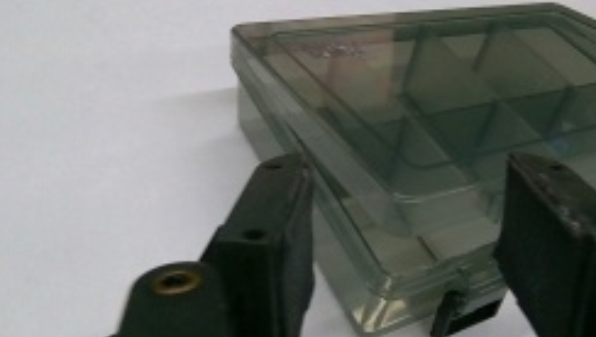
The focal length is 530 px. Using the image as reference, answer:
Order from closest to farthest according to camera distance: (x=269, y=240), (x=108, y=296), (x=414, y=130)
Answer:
(x=269, y=240)
(x=108, y=296)
(x=414, y=130)

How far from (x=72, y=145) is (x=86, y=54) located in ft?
0.221

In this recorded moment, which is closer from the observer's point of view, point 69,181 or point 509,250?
point 509,250

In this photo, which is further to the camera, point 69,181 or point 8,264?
point 69,181

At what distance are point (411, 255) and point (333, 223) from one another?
0.029 meters

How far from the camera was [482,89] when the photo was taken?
0.233 meters

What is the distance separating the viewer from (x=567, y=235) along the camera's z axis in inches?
2.97

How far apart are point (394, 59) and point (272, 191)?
0.181 m

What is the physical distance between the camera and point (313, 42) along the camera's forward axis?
0.801 ft

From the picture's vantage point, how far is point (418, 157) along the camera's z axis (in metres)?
0.202

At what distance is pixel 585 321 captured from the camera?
0.074m

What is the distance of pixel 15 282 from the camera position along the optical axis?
7.32 inches

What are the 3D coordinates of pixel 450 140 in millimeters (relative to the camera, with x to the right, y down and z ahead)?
(62, -11, 210)

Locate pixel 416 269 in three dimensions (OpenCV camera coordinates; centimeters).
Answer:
(3.5, 3.0, 15.4)

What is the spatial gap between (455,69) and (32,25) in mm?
214

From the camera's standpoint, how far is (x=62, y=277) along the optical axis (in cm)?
18.9

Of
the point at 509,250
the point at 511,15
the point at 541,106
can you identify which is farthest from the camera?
the point at 511,15

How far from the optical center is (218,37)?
31.0 cm

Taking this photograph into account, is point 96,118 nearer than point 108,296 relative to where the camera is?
No

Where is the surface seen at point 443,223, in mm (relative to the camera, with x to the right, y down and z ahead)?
(41, 15, 145)

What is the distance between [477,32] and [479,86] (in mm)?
64

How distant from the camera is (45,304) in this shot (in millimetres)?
181

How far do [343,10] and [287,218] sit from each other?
29.3cm
